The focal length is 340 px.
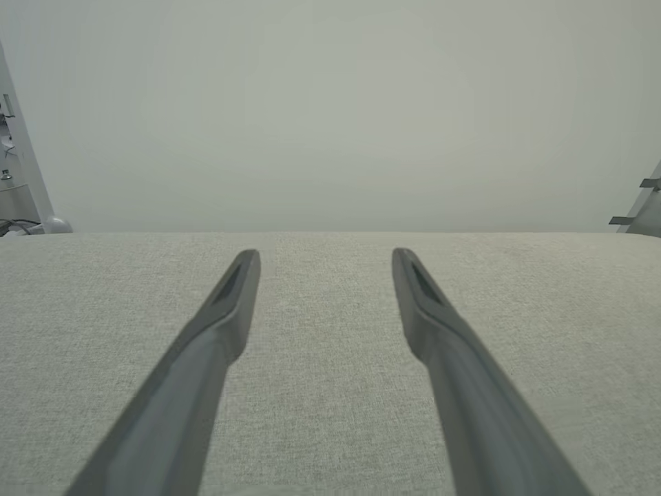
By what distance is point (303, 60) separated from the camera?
489 millimetres

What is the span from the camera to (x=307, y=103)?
0.525m

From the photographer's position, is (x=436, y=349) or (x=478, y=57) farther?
(x=478, y=57)

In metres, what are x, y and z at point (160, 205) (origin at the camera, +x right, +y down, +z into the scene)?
(-0.309, -0.077, 0.590)

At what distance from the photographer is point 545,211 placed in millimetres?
724

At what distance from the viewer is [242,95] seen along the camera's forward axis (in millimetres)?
503

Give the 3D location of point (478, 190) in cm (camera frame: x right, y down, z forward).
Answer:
(28.9, -11.3, 66.7)

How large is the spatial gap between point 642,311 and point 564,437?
0.697ft

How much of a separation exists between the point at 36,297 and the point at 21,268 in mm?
61

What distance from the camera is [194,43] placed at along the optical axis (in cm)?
45.3

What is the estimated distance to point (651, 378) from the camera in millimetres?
266

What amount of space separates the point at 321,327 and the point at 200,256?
15.1cm

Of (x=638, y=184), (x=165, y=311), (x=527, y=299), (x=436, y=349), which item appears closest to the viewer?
(x=436, y=349)

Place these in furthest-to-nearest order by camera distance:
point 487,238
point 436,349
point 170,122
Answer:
1. point 170,122
2. point 487,238
3. point 436,349

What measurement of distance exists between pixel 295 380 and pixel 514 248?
13.37 inches

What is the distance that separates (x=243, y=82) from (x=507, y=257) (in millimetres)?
438

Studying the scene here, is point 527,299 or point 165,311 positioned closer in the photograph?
point 165,311

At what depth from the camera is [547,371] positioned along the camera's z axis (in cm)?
25.9

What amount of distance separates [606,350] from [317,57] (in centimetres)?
48.9

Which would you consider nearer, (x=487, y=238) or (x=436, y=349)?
(x=436, y=349)

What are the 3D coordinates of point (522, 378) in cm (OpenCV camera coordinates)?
(13.9, 9.4, 25.0)

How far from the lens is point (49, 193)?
55.0 cm

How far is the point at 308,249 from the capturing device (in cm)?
37.0
